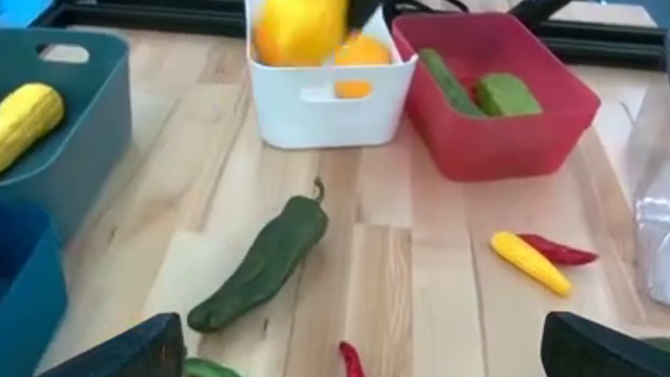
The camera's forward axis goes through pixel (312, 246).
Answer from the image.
Starting at the gripper's fingertips, how far do you go along each camera axis (x forward, y right, z up) to get to the long green pepper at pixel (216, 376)? Answer in centimetres as x, y, z. -> (20.1, -6.6, -5.5)
